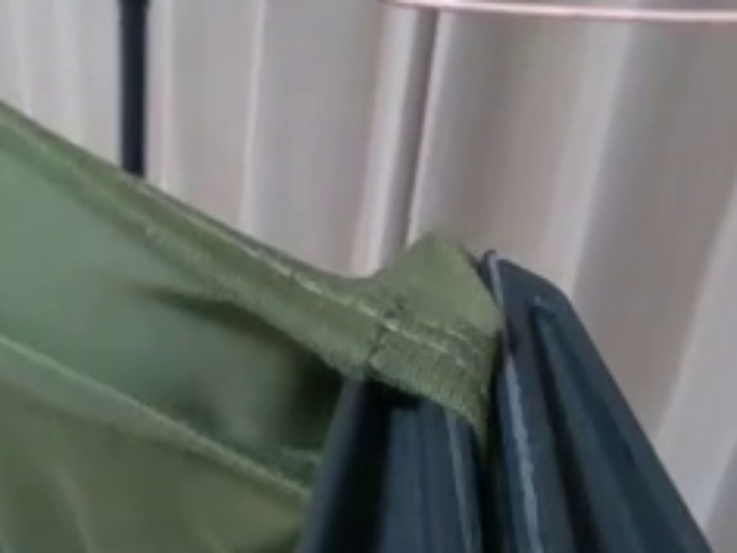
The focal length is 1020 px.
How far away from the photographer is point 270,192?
1.039m

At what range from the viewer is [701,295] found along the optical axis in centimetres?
81.1

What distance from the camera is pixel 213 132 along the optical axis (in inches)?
44.30

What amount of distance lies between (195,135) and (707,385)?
0.604 m

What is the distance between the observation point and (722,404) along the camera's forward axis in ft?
2.768

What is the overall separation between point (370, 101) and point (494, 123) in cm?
14.9

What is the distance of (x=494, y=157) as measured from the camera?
34.08 inches

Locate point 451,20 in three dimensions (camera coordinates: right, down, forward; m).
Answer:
(0.069, -0.202, 0.825)

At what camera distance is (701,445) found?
87.5 centimetres

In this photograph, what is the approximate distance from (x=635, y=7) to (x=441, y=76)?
17.5 cm

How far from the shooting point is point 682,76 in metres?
0.725

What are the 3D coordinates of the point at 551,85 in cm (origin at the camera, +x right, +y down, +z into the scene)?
(14.9, -15.1, 82.5)

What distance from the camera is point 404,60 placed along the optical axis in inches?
35.79

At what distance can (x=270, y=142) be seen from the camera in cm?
100.7

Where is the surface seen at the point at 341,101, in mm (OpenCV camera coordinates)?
(-21, -159, 956)
